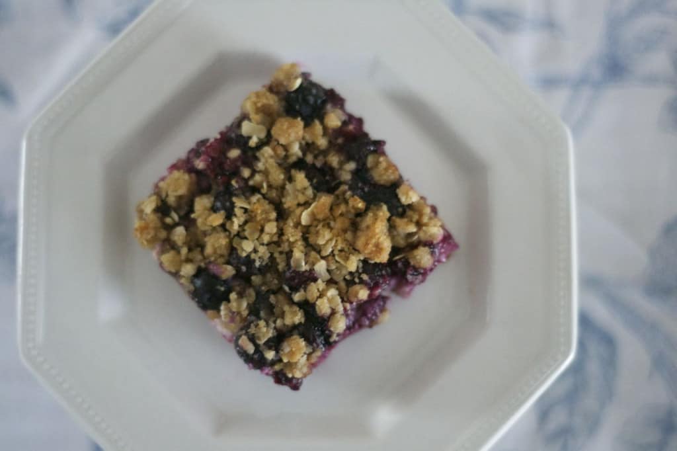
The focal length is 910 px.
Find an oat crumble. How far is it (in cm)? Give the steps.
Pixel: (291, 226)
Edges: (194, 147), (386, 310)
Size in the image = sqrt((386 - 194)^2 + (310 - 147)^2) = 252 px
Actual size: about 7.0 cm
Depth = focal length * actual size / size in the image = 910 * 7.0 / 252 = 25.3 cm
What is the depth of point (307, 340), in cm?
24.8
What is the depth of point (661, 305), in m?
0.277
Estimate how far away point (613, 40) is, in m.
0.279
